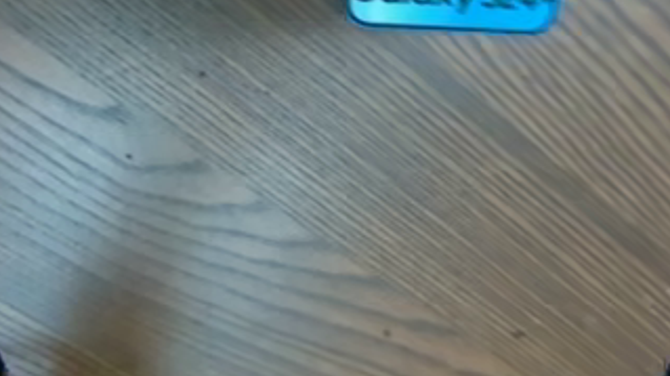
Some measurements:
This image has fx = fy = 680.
**distance camera the point at x=286, y=108
Options: 26.5 centimetres | 5.2 centimetres | 9.0 centimetres | 15.4 centimetres**
26.5 centimetres

**What's the straight distance from the point at x=139, y=326 over to the point at x=473, y=286?
Options: 28.6 centimetres | 15.6 centimetres | 52.5 centimetres**
15.6 centimetres

**So how far away from us is the point at x=307, y=13 in this picture?
Options: 55.2 centimetres | 24.5 centimetres | 36.8 centimetres | 82.8 centimetres**
24.5 centimetres

**20 centimetres — is the point at x=139, y=326 closer than that to the camera?
Options: No | Yes**
No

**the depth at the point at x=578, y=61?
Options: 4.3 centimetres | 25.3 centimetres | 7.8 centimetres | 14.0 centimetres**
25.3 centimetres

**Now find how far the point at x=578, y=61 is from the point at x=307, y=13.
Options: 10.3 centimetres | 19.8 centimetres**
10.3 centimetres

